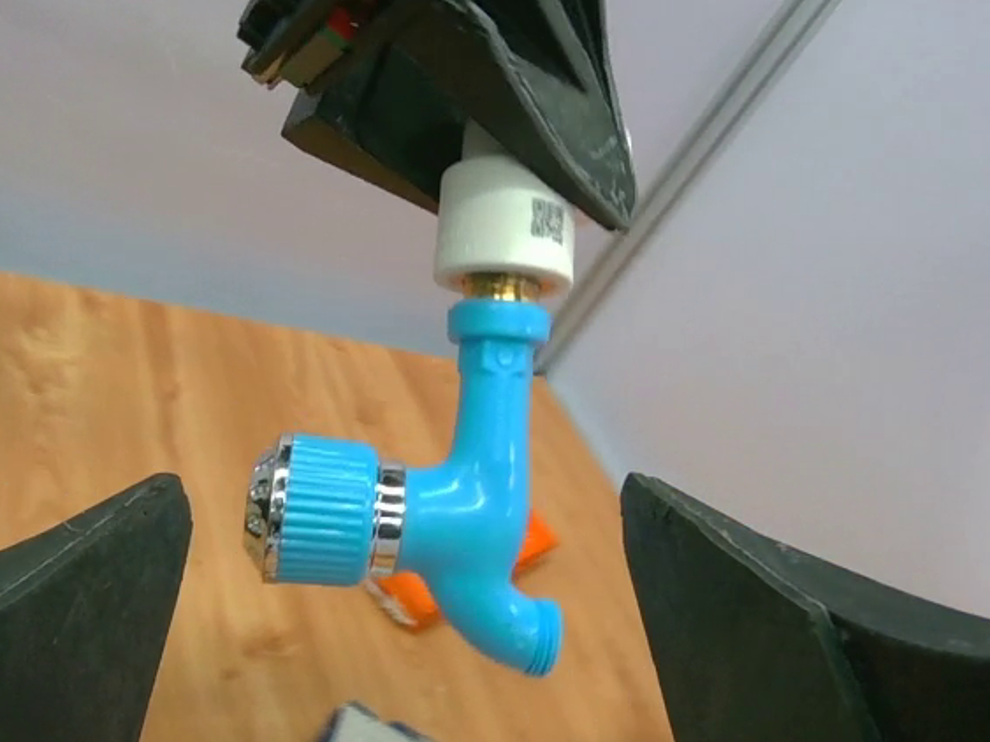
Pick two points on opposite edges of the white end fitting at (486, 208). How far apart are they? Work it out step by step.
Real size ≈ 3.4 cm
Opposite edges: (438, 206), (571, 213)
Apparent size = √((571 - 438)² + (213 - 206)²) = 133 px
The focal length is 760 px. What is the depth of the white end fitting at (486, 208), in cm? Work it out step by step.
Distance = focal length · real size / apparent size = 760 · 3.4 / 133 = 19.4 cm
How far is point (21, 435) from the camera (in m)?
0.465
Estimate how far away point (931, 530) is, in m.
0.568
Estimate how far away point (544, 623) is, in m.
0.190
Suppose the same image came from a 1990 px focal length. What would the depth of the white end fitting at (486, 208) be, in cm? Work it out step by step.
Distance = focal length · real size / apparent size = 1990 · 3.4 / 133 = 50.9 cm
